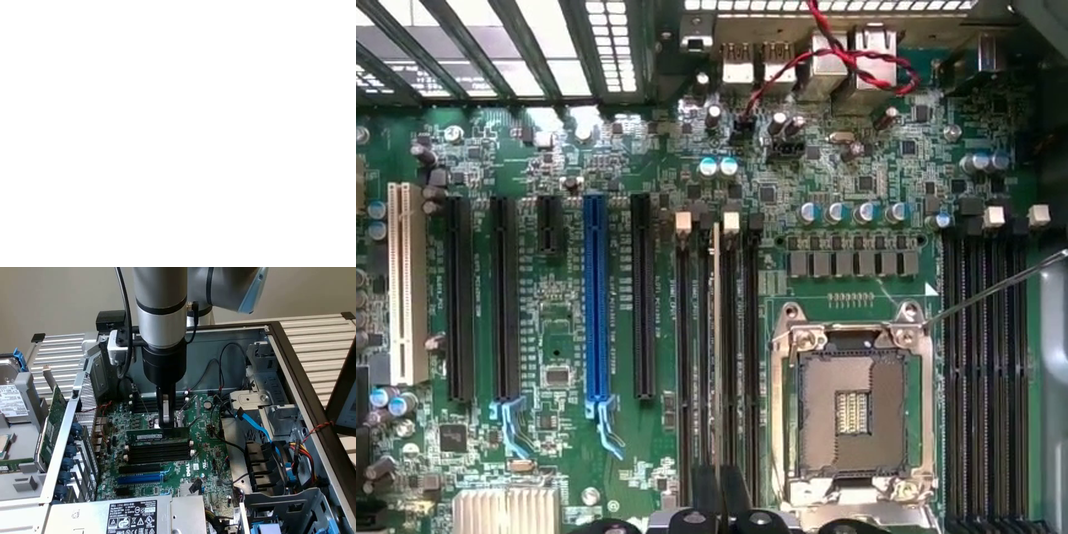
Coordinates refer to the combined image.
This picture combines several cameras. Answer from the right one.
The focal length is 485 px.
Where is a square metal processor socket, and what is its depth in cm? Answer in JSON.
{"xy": [855, 411], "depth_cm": 22.3}
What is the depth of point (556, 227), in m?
0.21
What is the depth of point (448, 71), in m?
0.19
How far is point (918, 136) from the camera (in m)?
0.22
